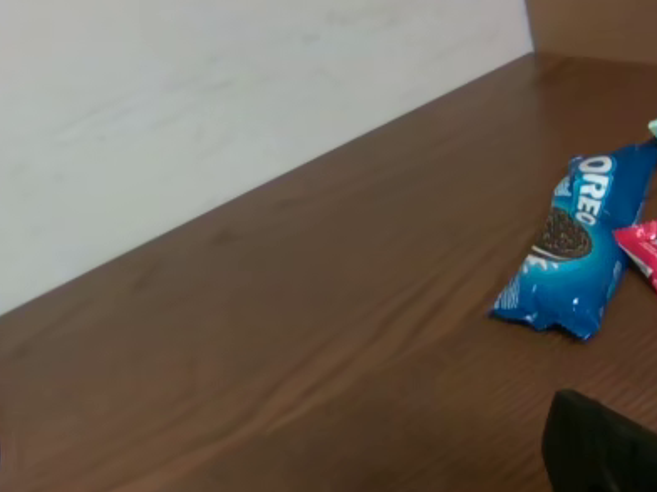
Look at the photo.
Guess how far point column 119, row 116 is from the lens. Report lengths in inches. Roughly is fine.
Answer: It's roughly 21 in from the lens.
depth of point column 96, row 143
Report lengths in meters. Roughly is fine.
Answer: Maybe 0.54 m.
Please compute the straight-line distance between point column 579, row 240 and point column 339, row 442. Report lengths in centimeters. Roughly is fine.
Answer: Approximately 18 cm.
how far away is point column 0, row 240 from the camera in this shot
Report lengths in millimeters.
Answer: It's roughly 534 mm from the lens.
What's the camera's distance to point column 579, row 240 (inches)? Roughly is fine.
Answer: About 13 in from the camera.
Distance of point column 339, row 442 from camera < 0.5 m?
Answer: yes
